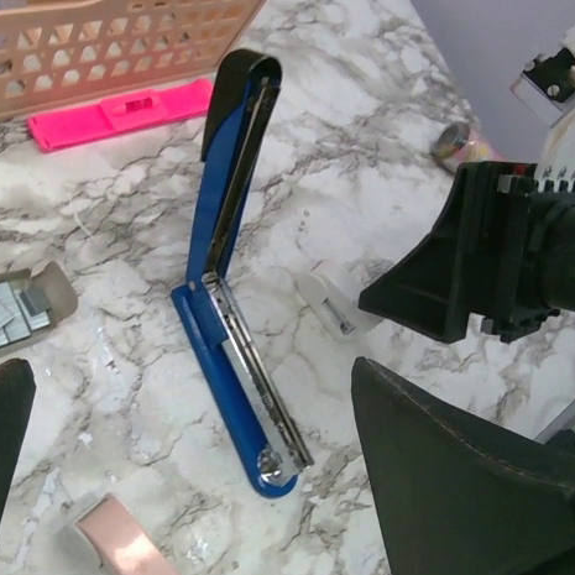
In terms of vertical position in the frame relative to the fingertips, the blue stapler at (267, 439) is further down.
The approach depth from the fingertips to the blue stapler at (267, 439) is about 7.5 cm.
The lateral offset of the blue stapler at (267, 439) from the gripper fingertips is 4.1 cm to the right.
